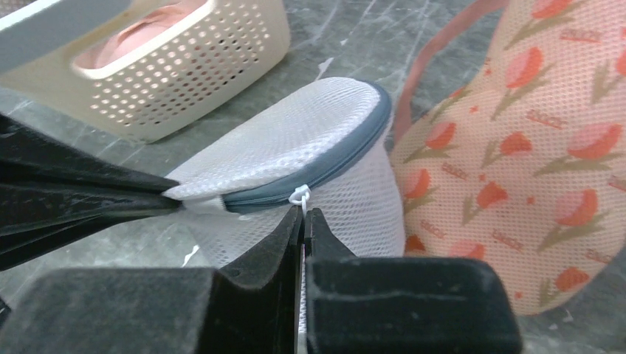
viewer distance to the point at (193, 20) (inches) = 9.7
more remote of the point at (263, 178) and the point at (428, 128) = point at (428, 128)
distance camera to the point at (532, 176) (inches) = 9.0
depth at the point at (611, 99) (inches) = 7.7
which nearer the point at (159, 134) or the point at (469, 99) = point at (469, 99)
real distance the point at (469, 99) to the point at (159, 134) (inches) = 12.4
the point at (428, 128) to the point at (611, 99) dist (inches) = 4.8
